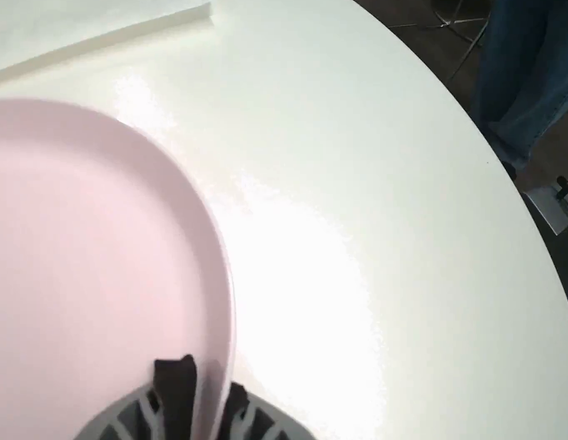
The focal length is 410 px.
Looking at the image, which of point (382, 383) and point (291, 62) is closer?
point (382, 383)

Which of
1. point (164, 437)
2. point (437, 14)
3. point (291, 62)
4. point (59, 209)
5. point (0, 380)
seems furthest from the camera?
point (437, 14)

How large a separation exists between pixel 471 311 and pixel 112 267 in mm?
121

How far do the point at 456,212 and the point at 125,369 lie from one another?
13.2cm

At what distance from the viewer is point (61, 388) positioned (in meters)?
0.106

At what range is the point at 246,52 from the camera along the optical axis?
20.6cm

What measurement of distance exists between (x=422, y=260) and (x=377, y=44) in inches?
4.98

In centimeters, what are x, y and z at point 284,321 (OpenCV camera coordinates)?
(0.1, 3.1, 12.7)

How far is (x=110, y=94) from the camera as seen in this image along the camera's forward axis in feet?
0.591

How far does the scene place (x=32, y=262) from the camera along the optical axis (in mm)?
126

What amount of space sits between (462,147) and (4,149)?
7.49 inches

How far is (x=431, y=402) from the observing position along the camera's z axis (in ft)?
0.390

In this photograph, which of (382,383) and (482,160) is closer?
(382,383)

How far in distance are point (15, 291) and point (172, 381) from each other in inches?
2.61

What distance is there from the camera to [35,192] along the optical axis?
0.464 feet

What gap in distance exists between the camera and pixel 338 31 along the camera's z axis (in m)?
0.224

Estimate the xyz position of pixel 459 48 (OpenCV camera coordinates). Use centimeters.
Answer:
(67.8, -65.7, 164.6)

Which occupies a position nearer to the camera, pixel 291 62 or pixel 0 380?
pixel 0 380

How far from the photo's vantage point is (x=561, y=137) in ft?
4.641

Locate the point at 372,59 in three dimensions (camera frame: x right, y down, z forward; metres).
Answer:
(0.044, -0.079, 0.212)

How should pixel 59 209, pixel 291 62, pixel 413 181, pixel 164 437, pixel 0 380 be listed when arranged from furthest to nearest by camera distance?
pixel 291 62 > pixel 413 181 > pixel 59 209 > pixel 0 380 > pixel 164 437

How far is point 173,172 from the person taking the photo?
0.462ft

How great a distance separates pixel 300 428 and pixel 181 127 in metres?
0.129
